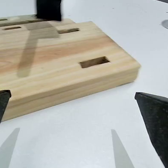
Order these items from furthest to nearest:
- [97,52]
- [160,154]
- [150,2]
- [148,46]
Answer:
[150,2], [148,46], [97,52], [160,154]

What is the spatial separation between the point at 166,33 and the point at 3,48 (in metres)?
0.293

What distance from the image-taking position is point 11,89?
0.391 ft

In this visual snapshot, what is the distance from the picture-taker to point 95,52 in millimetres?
172

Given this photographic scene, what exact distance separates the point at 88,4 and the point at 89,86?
0.319 meters

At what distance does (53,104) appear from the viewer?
13.6 centimetres

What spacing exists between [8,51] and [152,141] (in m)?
0.175

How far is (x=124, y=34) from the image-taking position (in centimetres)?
26.0

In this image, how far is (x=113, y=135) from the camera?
12.4 cm

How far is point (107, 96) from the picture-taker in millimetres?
151

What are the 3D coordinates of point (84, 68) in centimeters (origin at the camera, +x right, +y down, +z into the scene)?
(0.0, -2.0, 16.1)

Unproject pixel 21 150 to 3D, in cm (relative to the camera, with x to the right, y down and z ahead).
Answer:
(-5.2, 5.5, 10.4)

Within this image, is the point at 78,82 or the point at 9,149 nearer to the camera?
the point at 9,149

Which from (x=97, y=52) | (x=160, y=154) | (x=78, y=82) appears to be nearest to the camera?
(x=160, y=154)

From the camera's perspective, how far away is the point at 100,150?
114mm

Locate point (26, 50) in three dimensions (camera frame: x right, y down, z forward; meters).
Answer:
(-0.073, -0.043, 0.162)

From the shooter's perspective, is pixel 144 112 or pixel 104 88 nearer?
pixel 144 112

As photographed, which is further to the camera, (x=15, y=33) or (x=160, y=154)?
(x=15, y=33)

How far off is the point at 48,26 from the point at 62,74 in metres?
0.124

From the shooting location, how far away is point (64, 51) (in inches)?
6.61

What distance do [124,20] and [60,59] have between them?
223mm

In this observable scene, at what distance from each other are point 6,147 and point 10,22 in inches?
8.21

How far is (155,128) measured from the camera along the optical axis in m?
0.079
